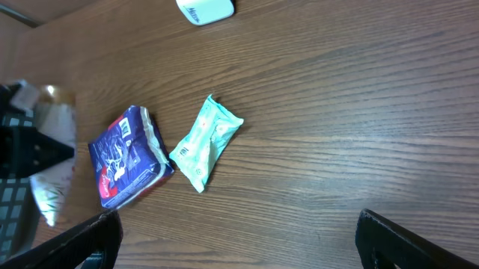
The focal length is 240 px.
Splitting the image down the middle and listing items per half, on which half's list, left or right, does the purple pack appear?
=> Left
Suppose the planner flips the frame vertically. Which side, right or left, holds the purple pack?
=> Left
